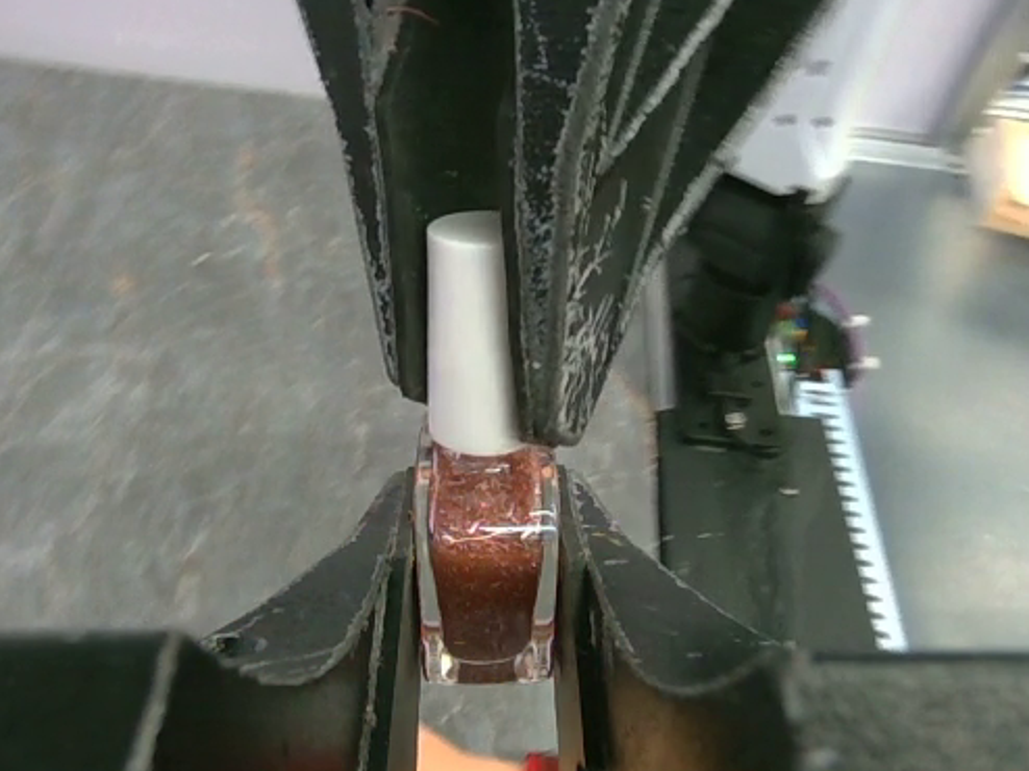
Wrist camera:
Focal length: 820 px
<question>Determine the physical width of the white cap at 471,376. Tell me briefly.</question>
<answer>The white cap at 471,376: about 0.011 m.</answer>
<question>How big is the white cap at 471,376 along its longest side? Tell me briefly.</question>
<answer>around 0.032 m</answer>
